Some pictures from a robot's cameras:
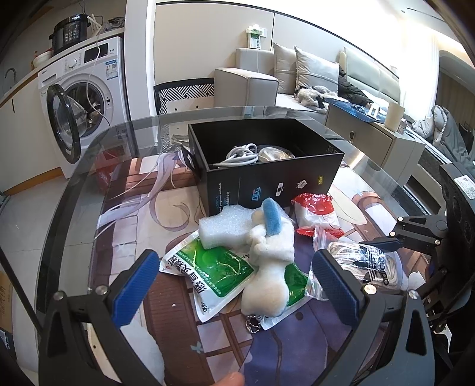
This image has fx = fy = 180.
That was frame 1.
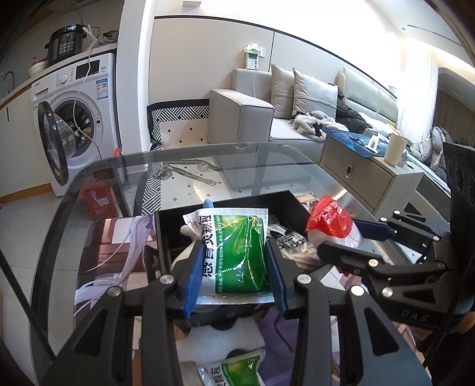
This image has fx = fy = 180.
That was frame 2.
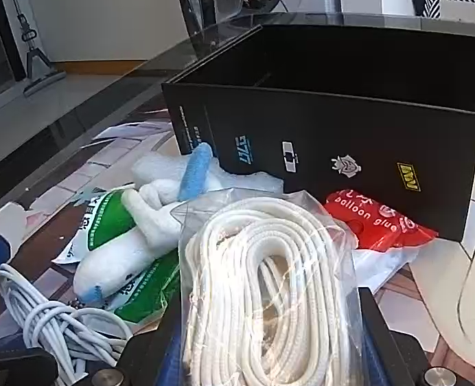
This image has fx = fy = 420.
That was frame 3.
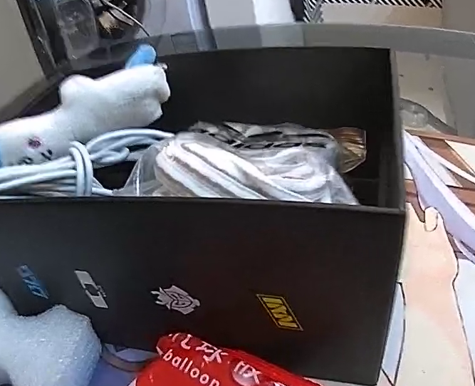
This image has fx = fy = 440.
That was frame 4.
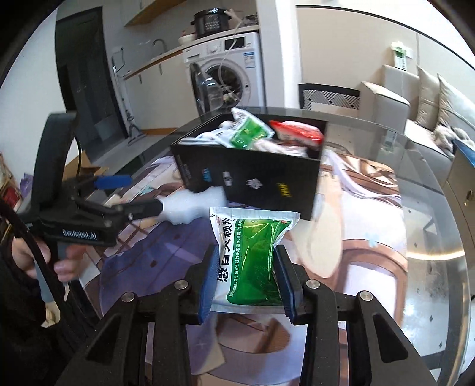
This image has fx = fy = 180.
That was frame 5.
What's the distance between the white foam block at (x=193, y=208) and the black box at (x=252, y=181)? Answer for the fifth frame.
72 millimetres
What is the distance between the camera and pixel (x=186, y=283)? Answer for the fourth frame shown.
125 millimetres
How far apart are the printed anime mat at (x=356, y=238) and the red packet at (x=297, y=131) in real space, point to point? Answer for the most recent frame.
134 millimetres
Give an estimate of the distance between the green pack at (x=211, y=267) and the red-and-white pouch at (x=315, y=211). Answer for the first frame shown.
129 millimetres
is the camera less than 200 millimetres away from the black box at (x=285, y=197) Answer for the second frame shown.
no
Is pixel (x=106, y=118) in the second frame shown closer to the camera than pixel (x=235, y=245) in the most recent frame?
no
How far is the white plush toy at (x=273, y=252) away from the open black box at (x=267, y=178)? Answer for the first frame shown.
77 millimetres
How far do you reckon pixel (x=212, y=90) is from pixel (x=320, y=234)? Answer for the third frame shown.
130 millimetres
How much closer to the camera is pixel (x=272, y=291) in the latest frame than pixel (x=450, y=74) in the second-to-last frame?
327 millimetres
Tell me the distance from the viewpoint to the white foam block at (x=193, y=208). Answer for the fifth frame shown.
197 millimetres
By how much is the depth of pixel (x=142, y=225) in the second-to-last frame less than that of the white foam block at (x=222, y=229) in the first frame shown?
44 millimetres
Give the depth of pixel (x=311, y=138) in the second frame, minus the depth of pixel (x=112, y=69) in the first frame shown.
408 millimetres
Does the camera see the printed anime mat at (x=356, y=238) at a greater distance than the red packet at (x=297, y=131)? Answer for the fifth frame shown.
no
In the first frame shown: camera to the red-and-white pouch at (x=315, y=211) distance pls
195 millimetres
